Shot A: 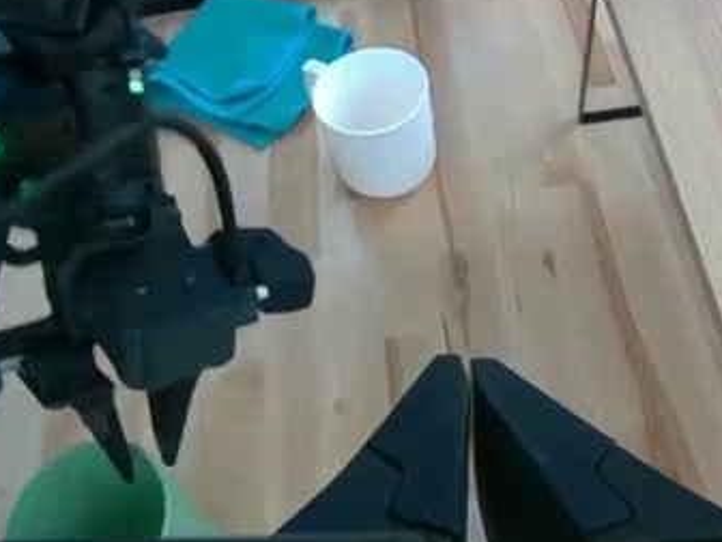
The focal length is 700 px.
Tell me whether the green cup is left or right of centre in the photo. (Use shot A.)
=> left
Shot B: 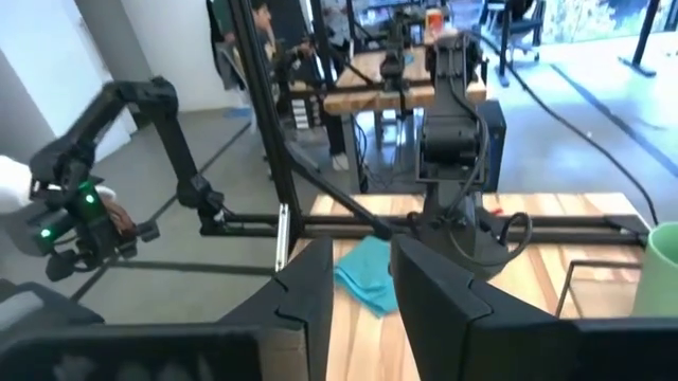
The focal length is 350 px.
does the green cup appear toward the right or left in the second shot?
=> right
